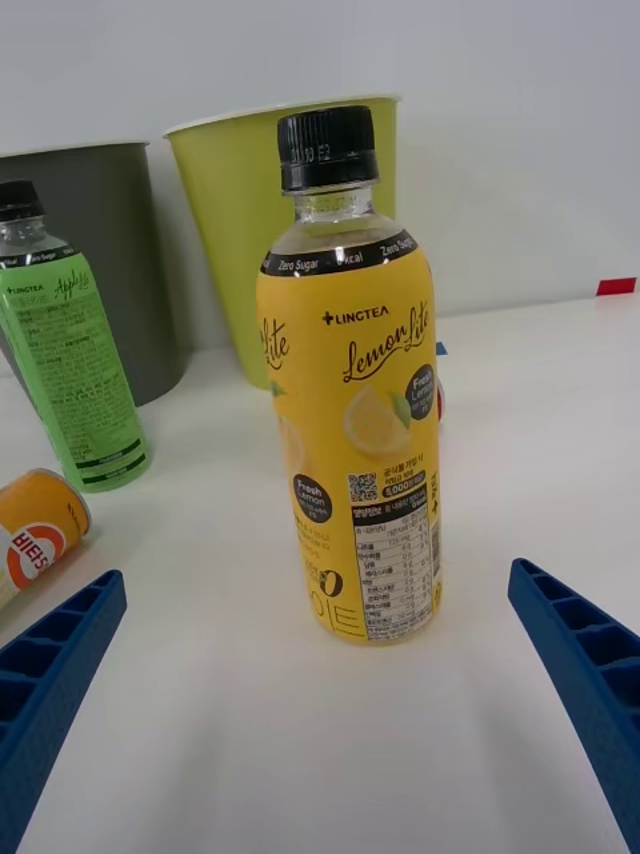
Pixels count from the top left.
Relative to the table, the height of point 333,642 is 0.0 centimeters.
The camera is 20.0 centimeters above the table.
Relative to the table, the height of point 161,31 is 31.7 centimeters.
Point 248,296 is 9.3 centimeters above the table.
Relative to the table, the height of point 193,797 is 0.0 centimeters.
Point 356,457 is 10.4 centimeters above the table.
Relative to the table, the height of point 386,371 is 13.4 centimeters.
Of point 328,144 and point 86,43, point 328,144 is lower.
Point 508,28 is 27.8 centimeters above the table.
